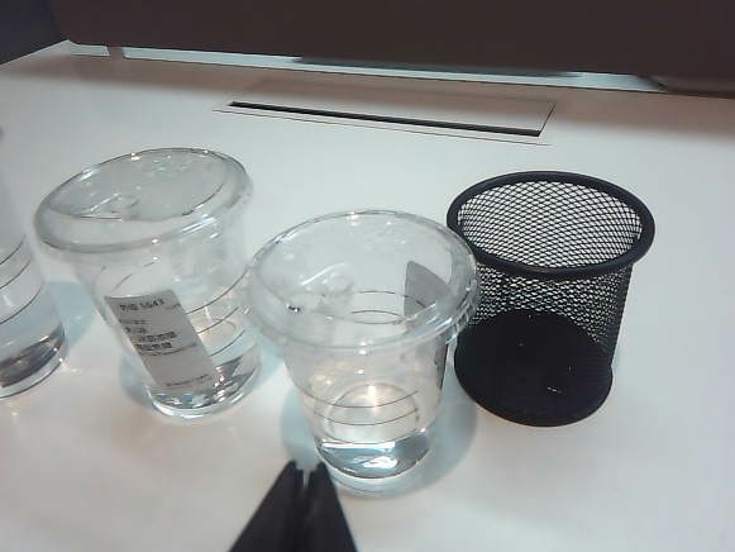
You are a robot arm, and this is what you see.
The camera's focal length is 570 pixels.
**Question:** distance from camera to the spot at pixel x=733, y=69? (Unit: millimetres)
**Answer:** About 574 millimetres.

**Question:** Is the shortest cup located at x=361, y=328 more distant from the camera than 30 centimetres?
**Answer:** No

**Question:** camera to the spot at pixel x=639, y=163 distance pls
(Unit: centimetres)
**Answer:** It's roughly 50 centimetres from the lens.

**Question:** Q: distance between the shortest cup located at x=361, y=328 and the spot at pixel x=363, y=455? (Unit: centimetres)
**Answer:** Estimated: 8 centimetres.

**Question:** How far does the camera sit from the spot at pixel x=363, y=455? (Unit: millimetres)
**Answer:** Around 257 millimetres.

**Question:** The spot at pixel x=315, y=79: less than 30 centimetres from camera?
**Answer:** No

